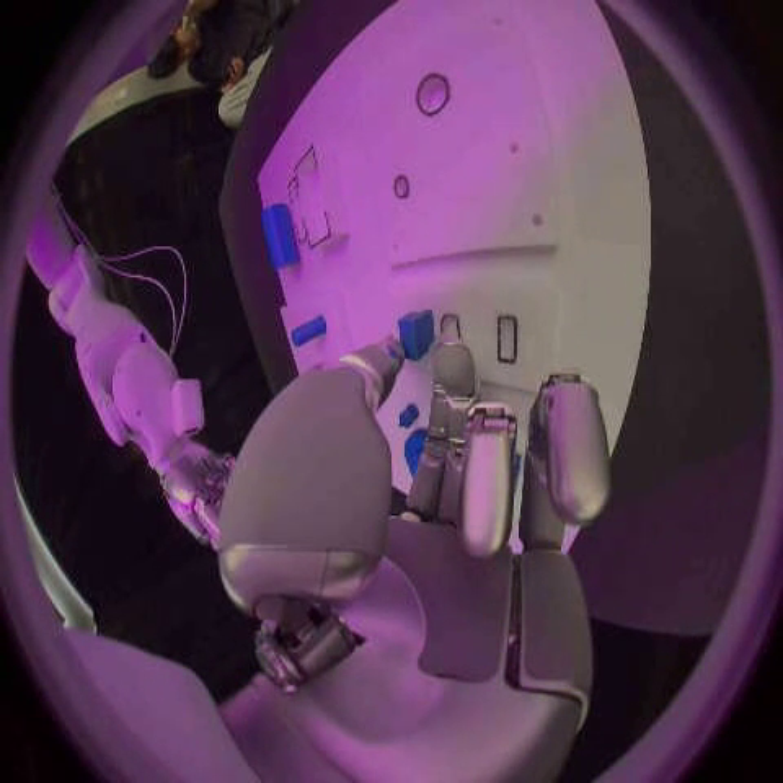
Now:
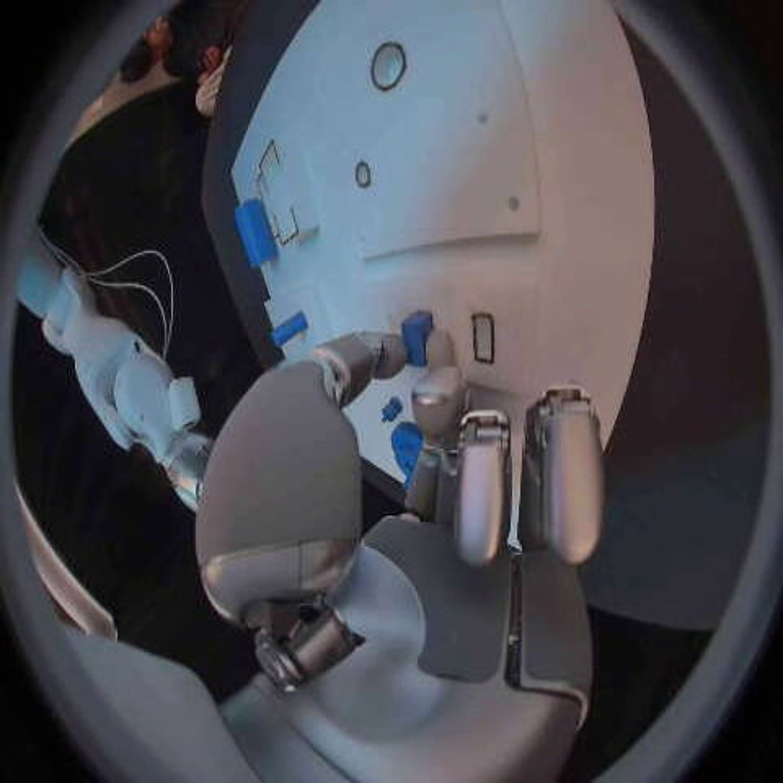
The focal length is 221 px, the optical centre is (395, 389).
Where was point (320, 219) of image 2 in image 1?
[351, 226]
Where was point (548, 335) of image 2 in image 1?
[563, 337]
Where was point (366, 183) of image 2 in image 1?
[403, 195]
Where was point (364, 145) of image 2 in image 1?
[405, 161]
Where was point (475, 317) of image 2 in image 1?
[500, 319]
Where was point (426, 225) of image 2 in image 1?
[458, 236]
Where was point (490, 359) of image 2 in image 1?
[511, 359]
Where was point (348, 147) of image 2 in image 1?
[387, 161]
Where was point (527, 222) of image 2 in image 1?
[548, 236]
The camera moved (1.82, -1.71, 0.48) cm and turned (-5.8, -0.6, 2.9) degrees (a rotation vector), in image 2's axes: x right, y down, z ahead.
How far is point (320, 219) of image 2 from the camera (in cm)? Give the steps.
Match in image 1: (351, 226)
Lens distortion: too large to triangulate
Estimated depth ≈ 15.0 cm
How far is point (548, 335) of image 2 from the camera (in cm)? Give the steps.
Match in image 1: (563, 337)
Lens distortion: too large to triangulate
Estimated depth ≈ 9.4 cm
